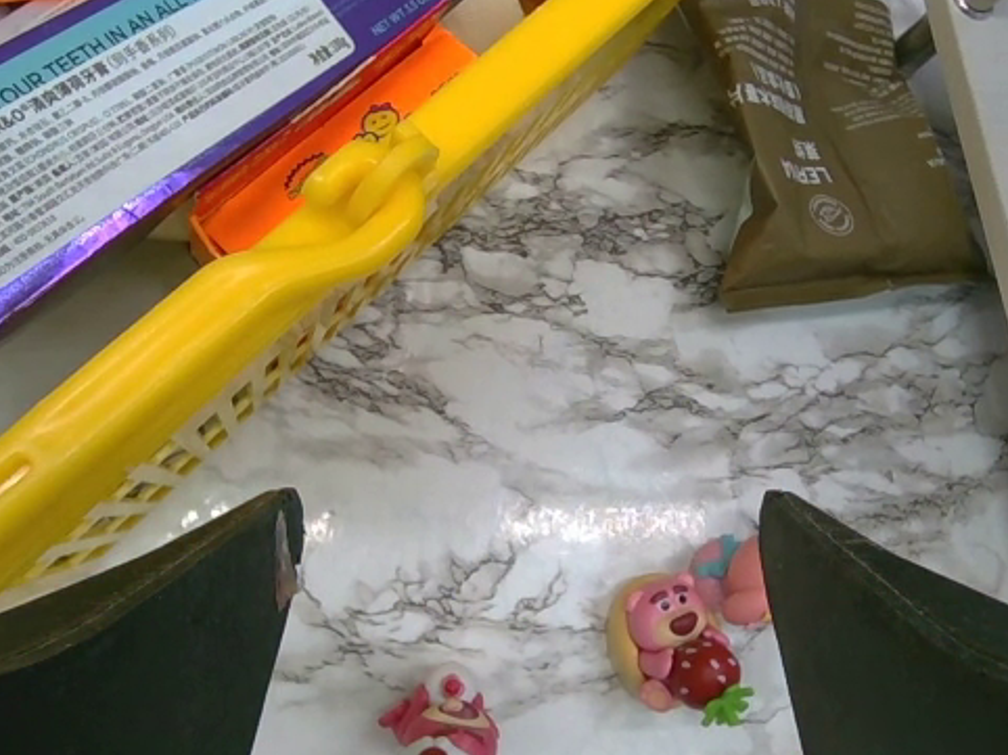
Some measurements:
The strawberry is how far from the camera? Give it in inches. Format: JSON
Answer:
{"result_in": 13.6}
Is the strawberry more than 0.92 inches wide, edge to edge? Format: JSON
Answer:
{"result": true}
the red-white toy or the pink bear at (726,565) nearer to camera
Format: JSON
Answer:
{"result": "red-white toy"}
